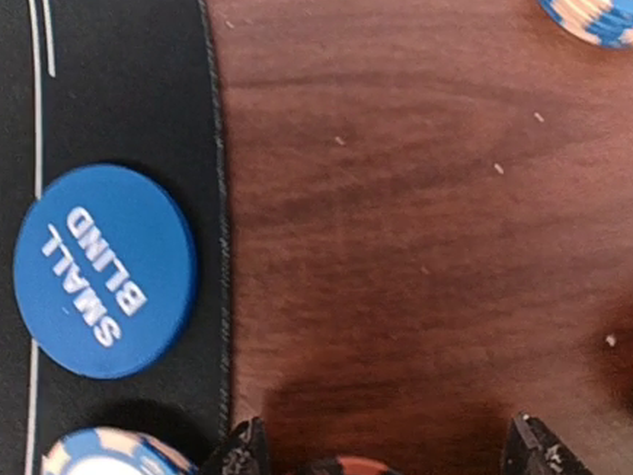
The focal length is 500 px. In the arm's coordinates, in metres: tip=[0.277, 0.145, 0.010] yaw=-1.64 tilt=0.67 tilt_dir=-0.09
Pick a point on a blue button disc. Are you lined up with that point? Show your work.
Blue button disc: pixel (105, 258)
Spot straight below the gripper: (390, 441)
Offset right in the picture ≈ -0.062 m
Offset up in the picture ≈ 0.039 m
Picture right, in the arm's axes = (cos(yaw), sin(yaw)) = (cos(-1.64), sin(-1.64)) = (-0.069, -0.998)
Picture up, in the arm's axes = (-sin(yaw), cos(yaw)) = (0.998, -0.069)
Move = offset right * picture right + offset up * picture up = -0.062 * (-0.069, -0.998) + 0.039 * (0.998, -0.069) = (0.043, 0.059) m
Target = tip + move = (0.277, 0.145) + (0.043, 0.059) = (0.320, 0.204) m
Length of the move = sqrt(0.043^2 + 0.059^2) = 0.073 m
Lined up (within 0.02 m)? 0.073 >= 0.02, so no
